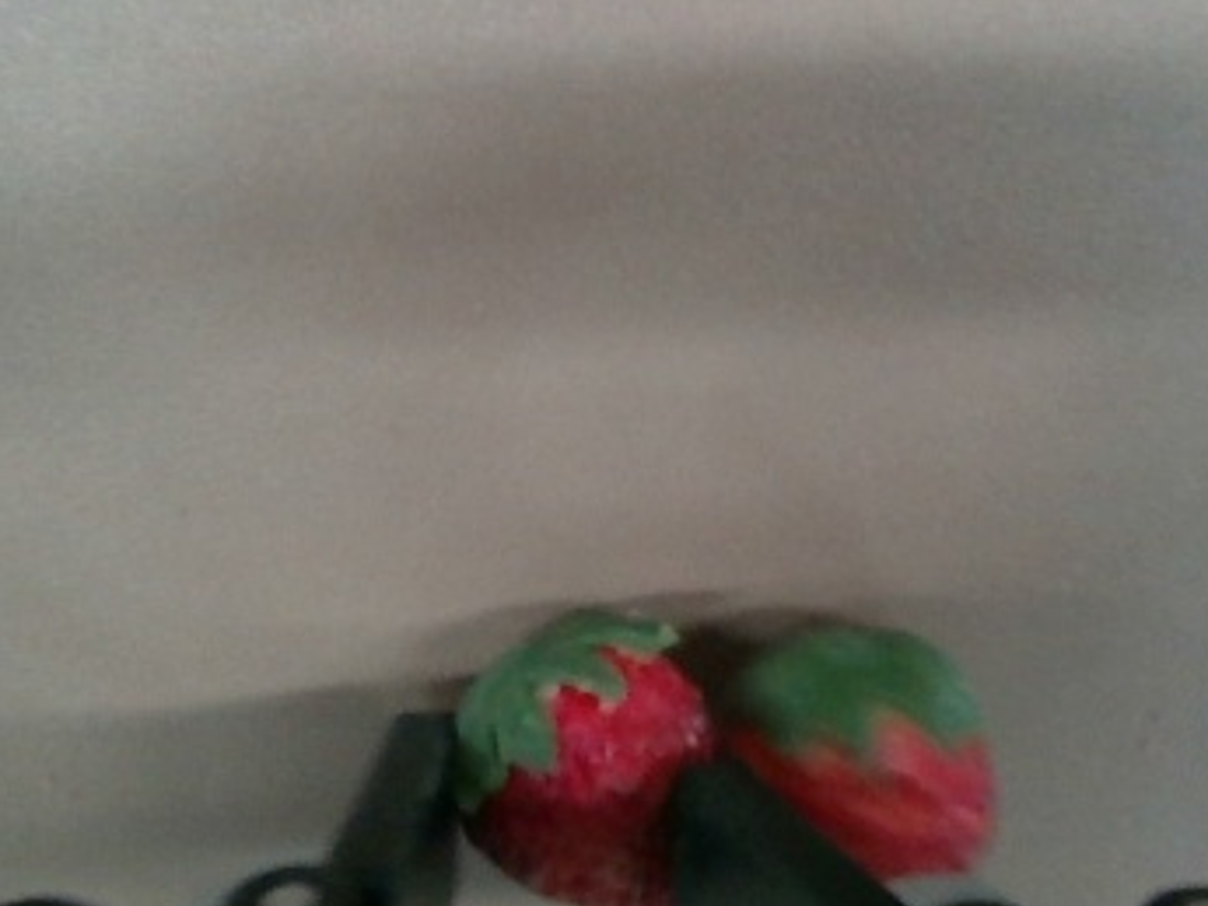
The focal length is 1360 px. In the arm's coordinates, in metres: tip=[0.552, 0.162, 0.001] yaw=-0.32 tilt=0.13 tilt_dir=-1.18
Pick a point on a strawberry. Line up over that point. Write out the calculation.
Strawberry: pixel (579, 729)
Spot straight below the gripper: (588, 799)
Gap right in the image ≈ -0.001 m
Gap up in the image ≈ 0.019 m
Image right, in the arm's axes = (cos(yaw), sin(yaw)) = (cos(-0.32), sin(-0.32)) = (0.949, -0.315)
Image up, in the arm's axes = (-sin(yaw), cos(yaw)) = (0.315, 0.949)
Move = gap right * image right + gap up * image up = -0.001 * (0.949, -0.315) + 0.019 * (0.315, 0.949) = (0.005, 0.018) m
Goal = tip + move = (0.552, 0.162) + (0.005, 0.018) = (0.557, 0.180) m
Distance to move = sqrt(0.005^2 + 0.018^2) = 0.019 m
Already lined up (within 0.02 m)? 0.019 < 0.02, so yes
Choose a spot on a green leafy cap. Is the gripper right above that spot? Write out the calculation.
Green leafy cap: pixel (502, 722)
Spot straight below the gripper: (588, 799)
Gap right in the image ≈ -0.009 m
Gap up in the image ≈ 0.018 m
Image right, in the arm's axes = (cos(yaw), sin(yaw)) = (cos(-0.32), sin(-0.32)) = (0.949, -0.315)
Image up, in the arm's axes = (-sin(yaw), cos(yaw)) = (0.315, 0.949)
Move = gap right * image right + gap up * image up = -0.009 * (0.949, -0.315) + 0.018 * (0.315, 0.949) = (-0.003, 0.020) m
Goal = tip + move = (0.552, 0.162) + (-0.003, 0.020) = (0.549, 0.182) m
Distance to move = sqrt((-0.003)^2 + 0.020^2) = 0.02022 m
Lined up (within 0.02 m)? 0.02022 >= 0.02, so no
